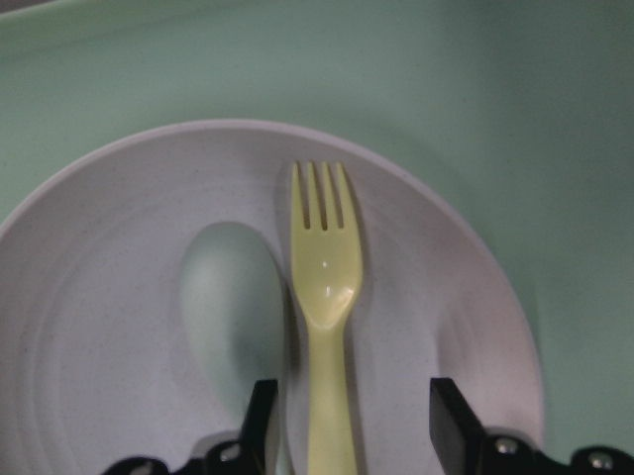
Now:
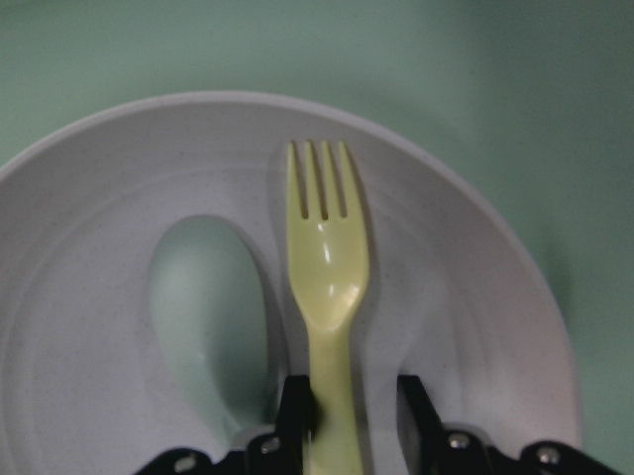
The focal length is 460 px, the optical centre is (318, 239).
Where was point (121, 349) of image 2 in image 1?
[139, 343]
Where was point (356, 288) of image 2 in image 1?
[350, 290]
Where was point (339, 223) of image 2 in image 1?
[336, 233]
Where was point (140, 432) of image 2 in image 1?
[154, 418]
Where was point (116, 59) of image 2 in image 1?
[141, 87]
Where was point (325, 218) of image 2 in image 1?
[324, 228]
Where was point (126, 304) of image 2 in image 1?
[145, 302]
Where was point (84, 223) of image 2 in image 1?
[111, 230]
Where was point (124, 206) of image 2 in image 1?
[146, 216]
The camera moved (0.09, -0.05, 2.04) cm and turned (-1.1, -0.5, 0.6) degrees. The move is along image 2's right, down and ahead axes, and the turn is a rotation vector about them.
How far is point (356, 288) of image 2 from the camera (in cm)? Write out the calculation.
In image 1: (350, 290)
Lens distortion: small
Corrected for the turn = (350, 290) rotated by (1.1, 0.5, -0.6) degrees = (354, 281)
Parallax in y = 281 - 288 = -7 px, too small to triangulate
Depth by eye: about 14.1 cm
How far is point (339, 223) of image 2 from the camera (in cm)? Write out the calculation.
In image 1: (336, 233)
Lens distortion: small
Corrected for the turn = (336, 233) rotated by (1.1, 0.5, -0.6) degrees = (340, 224)
Parallax in x = 340 - 339 = 1 px, too small to triangulate
Depth by eye: about 13.8 cm
